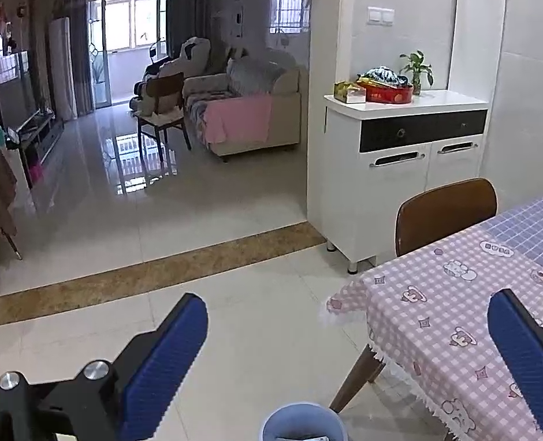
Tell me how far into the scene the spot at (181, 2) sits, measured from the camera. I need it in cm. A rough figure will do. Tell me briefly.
520cm from the camera.
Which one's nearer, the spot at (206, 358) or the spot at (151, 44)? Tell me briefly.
The closer one is the spot at (206, 358).
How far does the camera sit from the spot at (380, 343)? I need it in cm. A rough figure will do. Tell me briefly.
Looks like 68cm.
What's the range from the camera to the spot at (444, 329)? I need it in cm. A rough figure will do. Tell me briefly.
60cm or so.
